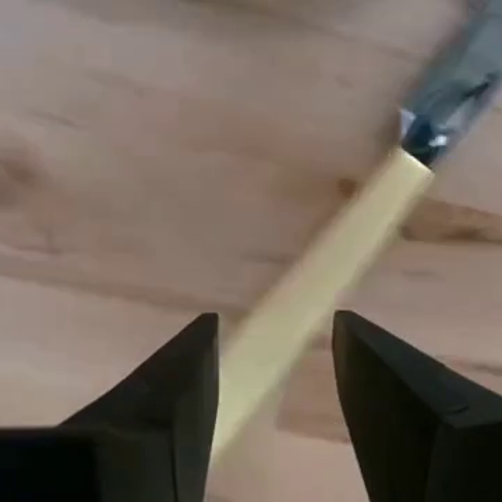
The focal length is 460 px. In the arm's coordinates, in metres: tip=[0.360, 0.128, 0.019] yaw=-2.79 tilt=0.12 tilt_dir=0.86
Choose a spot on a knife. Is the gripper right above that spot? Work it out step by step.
Knife: pixel (335, 274)
Spot straight below the gripper: (276, 278)
Gap right in the image ≈ 0.018 m
Gap up in the image ≈ 0.002 m
Image right, in the arm's axes = (cos(yaw), sin(yaw)) = (cos(-2.79), sin(-2.79)) = (-0.939, -0.344)
Image up, in the arm's axes = (-sin(yaw), cos(yaw)) = (0.344, -0.939)
Move = gap right · image right + gap up · image up = 0.018 · (-0.939, -0.344) + 0.002 · (0.344, -0.939) = (-0.016, -0.008) m
Target = tip + move = (0.360, 0.128) + (-0.016, -0.008) = (0.344, 0.120) m
Length of the move = √((-0.016)² + (-0.008)²) = 0.018 m
Lined up (within 0.02 m)? 0.018 < 0.02, so yes
